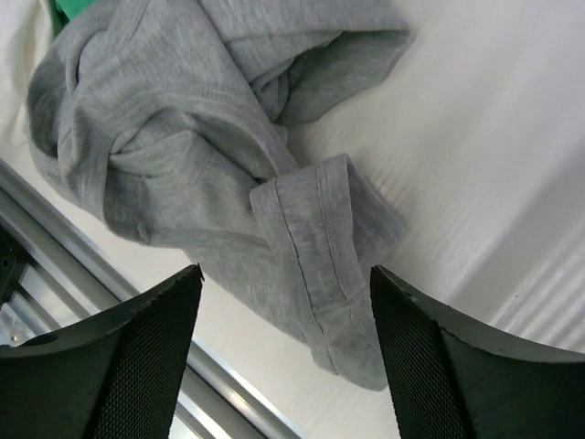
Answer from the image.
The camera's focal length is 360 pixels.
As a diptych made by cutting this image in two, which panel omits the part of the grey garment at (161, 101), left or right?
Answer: Right
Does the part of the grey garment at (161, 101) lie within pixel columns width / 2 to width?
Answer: No
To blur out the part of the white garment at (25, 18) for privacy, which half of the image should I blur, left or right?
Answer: Left
